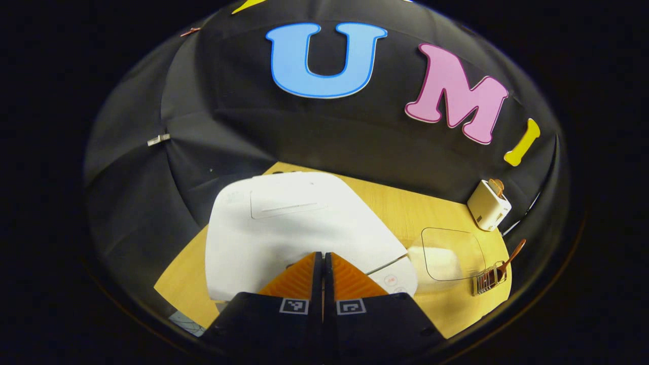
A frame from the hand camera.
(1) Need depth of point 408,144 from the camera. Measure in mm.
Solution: 451 mm.
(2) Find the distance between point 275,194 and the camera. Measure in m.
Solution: 0.220 m.
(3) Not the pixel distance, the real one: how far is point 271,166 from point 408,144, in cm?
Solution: 58.2 cm.
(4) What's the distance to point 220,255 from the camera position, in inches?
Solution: 5.1 in.
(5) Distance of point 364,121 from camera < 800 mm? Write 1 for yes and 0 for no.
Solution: 1
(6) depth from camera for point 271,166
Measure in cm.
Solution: 71.8 cm.
